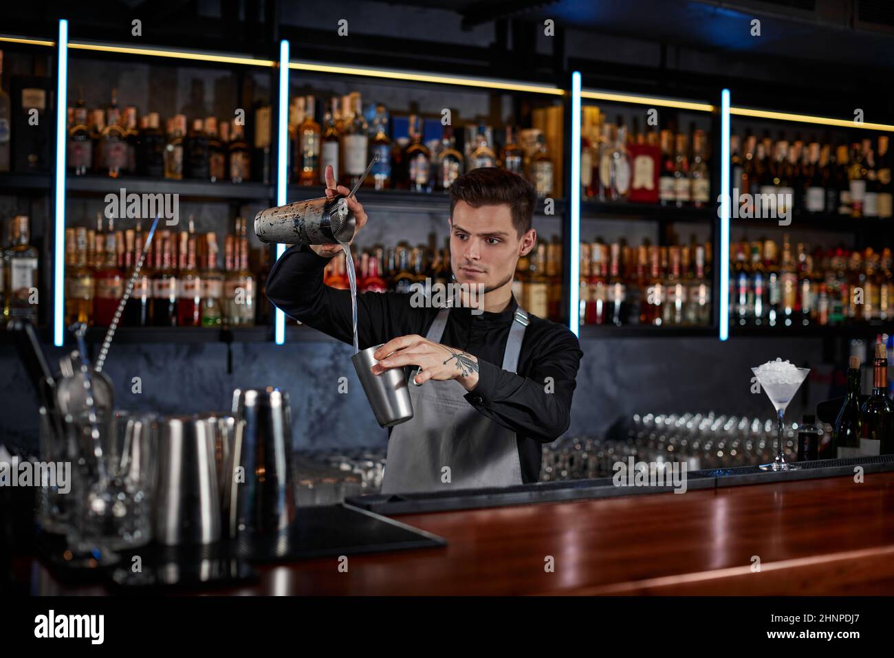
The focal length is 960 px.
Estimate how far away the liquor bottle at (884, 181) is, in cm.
435.5
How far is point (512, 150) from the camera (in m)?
3.56
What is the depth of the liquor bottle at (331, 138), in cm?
324.6
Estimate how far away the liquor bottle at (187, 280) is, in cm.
310.4
